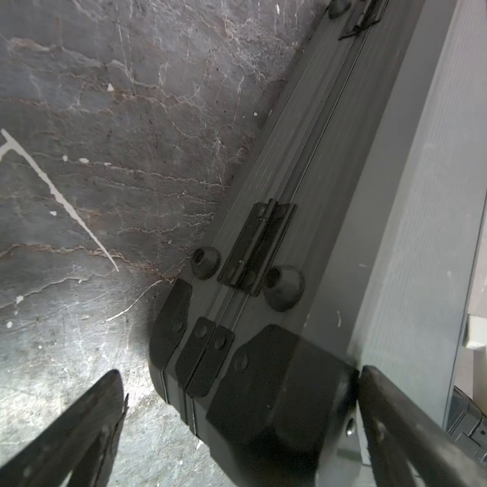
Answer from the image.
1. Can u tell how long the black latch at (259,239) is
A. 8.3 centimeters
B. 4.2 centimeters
B. 4.2 centimeters
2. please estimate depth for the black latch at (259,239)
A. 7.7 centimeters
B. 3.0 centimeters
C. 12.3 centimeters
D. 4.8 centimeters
C. 12.3 centimeters
